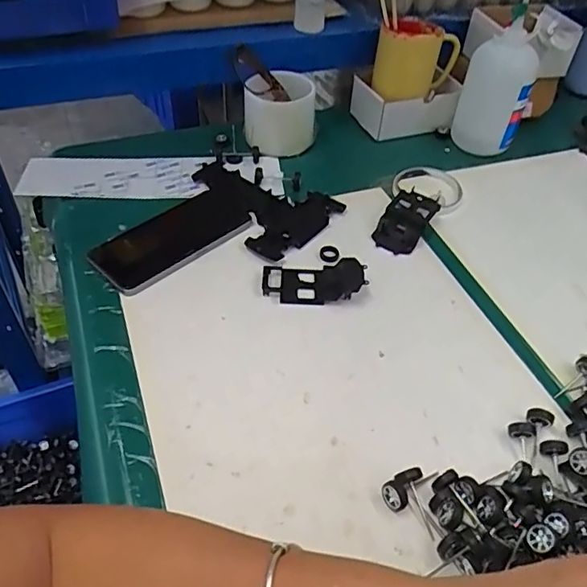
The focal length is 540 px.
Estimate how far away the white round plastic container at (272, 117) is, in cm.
67.7
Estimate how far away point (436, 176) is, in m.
0.64
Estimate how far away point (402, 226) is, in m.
0.58
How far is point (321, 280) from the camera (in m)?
0.51
